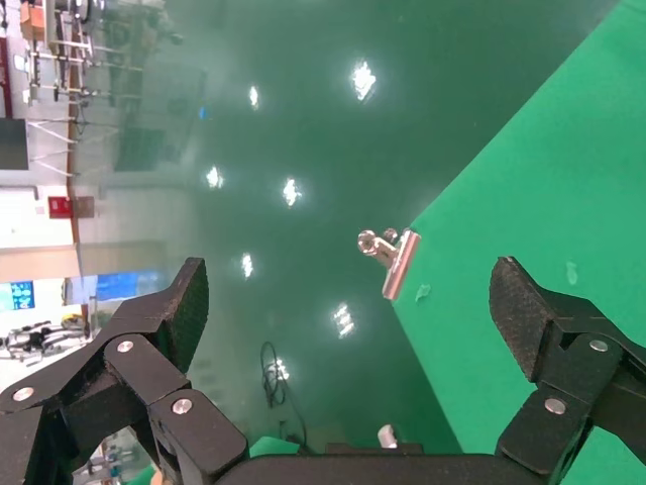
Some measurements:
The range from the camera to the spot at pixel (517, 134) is 32.5 centimetres.
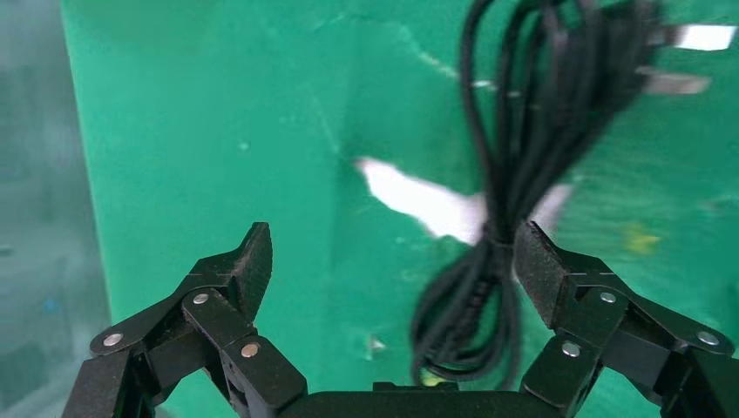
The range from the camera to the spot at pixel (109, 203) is 30.4 centimetres.
